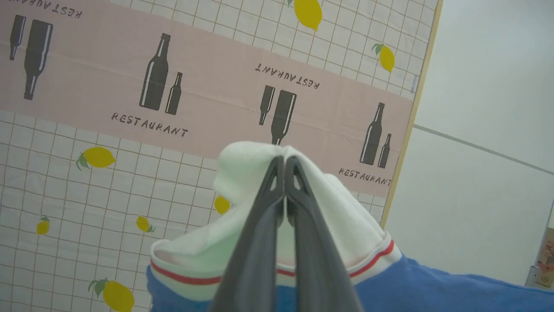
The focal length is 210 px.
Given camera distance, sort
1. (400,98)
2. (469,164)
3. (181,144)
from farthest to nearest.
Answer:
1. (469,164)
2. (400,98)
3. (181,144)

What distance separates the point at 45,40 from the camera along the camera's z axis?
441 millimetres

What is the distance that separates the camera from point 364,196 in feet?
2.00

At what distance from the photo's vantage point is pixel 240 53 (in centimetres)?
52.1

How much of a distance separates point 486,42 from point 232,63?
1.09 meters

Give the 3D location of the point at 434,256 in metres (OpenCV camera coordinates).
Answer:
(0.691, 0.481, 0.889)

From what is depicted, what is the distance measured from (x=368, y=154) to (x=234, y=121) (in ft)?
1.26

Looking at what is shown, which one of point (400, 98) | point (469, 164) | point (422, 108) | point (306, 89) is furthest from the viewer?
point (469, 164)

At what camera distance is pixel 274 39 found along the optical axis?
532 mm

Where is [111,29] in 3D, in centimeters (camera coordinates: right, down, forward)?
(-37.5, -26.7, 46.5)

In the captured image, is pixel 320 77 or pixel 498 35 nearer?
pixel 320 77

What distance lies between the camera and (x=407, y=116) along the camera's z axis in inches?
24.29

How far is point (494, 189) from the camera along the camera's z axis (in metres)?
0.93

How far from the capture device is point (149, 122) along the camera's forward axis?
1.628ft

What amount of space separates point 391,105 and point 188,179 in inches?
23.34

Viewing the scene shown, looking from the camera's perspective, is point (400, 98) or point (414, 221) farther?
point (414, 221)

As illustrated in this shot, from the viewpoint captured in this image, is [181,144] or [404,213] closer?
[181,144]

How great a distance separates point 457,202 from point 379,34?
2.664ft

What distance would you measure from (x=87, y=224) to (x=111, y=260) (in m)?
0.11

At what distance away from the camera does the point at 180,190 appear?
20.50 inches

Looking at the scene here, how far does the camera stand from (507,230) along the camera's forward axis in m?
0.96

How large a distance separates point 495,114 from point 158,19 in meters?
1.33

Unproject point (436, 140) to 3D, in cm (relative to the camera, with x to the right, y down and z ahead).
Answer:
(65.3, -2.6, 84.5)
